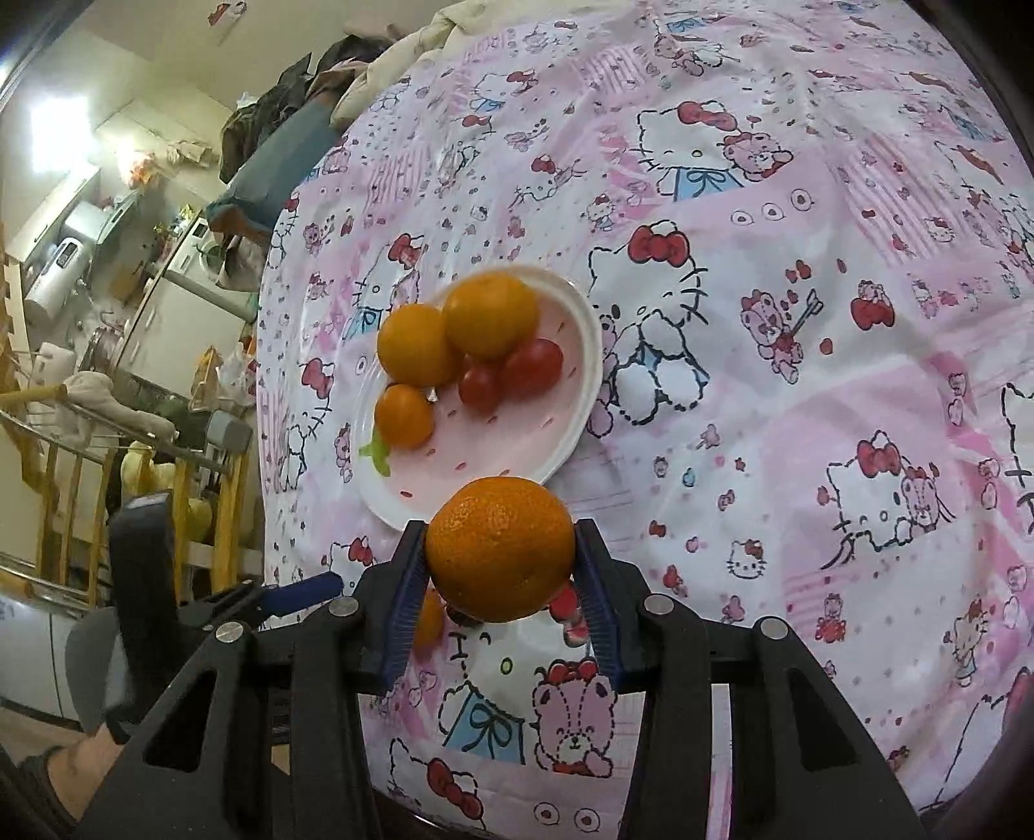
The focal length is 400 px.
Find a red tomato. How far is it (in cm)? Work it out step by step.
Pixel: (533, 366)
Edges: (502, 383), (562, 355)
Span in the image = sqrt((562 - 502)**2 + (383 - 355)**2) = 66 px
True span ~ 4.0 cm
Distance = focal length * true span / span in the image = 400 * 4.0 / 66 = 24.2 cm
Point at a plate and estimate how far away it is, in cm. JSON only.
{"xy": [533, 435], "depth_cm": 23.8}
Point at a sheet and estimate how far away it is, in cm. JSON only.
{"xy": [784, 199], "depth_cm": 16.7}
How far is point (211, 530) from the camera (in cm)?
143.9
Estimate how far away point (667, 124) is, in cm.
23.8
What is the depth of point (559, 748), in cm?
14.4
